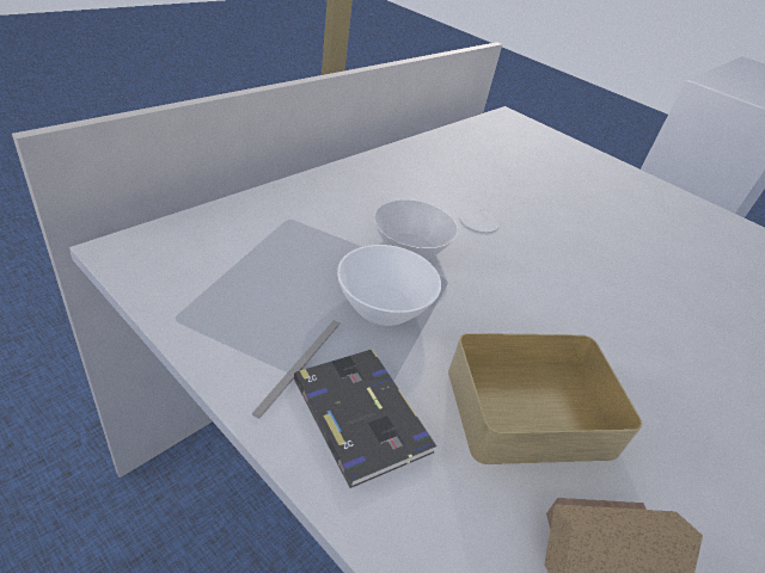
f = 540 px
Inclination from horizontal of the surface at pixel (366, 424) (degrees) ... 0
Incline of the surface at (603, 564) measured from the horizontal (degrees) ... 58
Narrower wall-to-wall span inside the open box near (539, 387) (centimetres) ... 17.1
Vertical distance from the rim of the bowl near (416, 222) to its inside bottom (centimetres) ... 6.0
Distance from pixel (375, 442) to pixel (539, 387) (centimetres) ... 29.2
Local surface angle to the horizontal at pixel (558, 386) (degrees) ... 0
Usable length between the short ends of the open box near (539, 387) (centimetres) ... 22.0
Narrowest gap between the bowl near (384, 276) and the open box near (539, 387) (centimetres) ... 7.8
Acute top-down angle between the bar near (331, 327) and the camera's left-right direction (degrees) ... 64
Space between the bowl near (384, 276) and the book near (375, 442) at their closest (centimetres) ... 5.2
